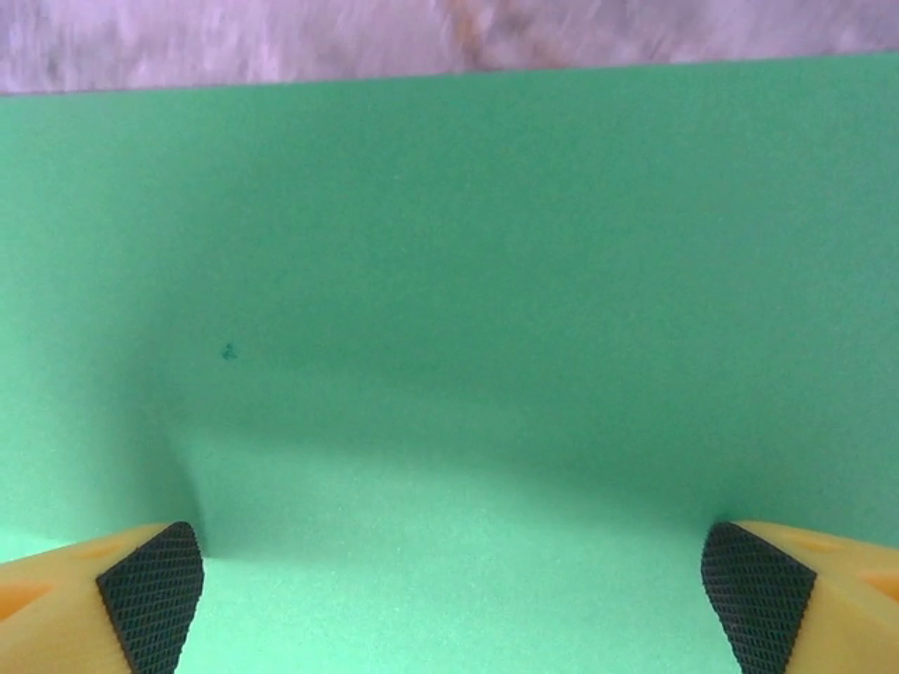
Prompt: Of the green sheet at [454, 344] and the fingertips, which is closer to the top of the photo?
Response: the green sheet at [454, 344]

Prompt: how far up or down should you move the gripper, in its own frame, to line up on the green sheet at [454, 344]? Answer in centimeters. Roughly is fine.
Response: up 4cm

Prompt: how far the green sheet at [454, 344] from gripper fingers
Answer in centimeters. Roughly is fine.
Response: 4cm

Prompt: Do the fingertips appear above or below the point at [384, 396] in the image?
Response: below

